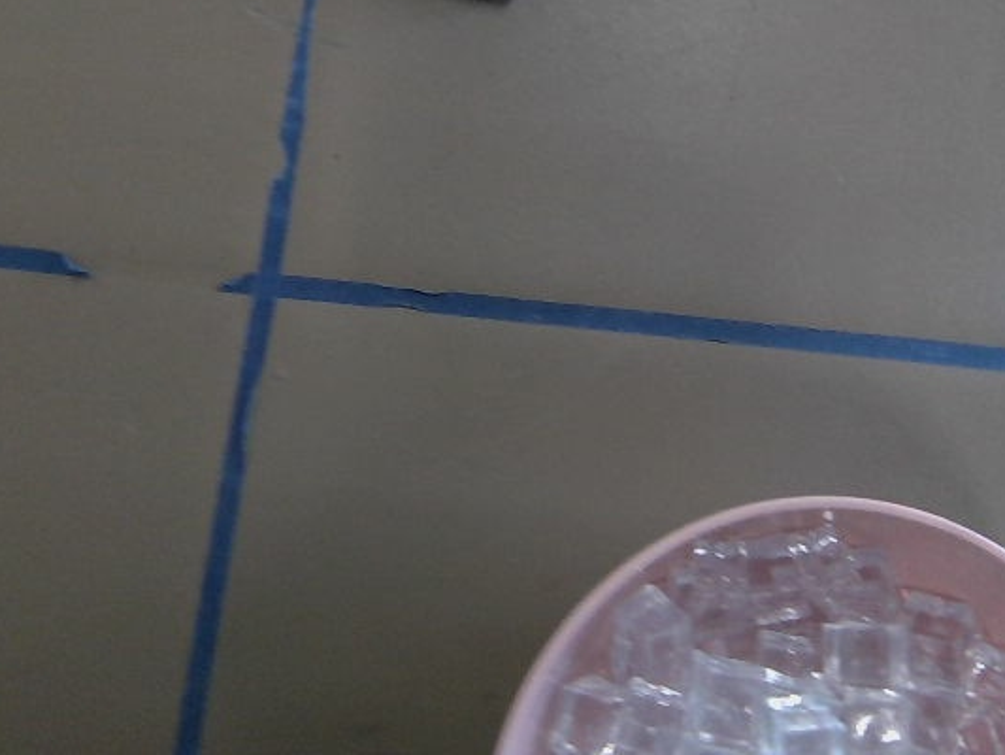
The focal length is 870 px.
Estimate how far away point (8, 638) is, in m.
0.347
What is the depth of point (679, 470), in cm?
35.9
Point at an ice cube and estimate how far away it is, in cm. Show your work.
Location: (651, 646)
Opposite edges: (648, 682), (655, 588)
Apparent size = √((655 - 648)² + (682 - 588)²) = 94 px
Real size ≈ 3.2 cm
Distance from the camera = focal length · real size / apparent size = 870 · 3.2 / 94 = 29.6 cm
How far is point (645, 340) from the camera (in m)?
0.366
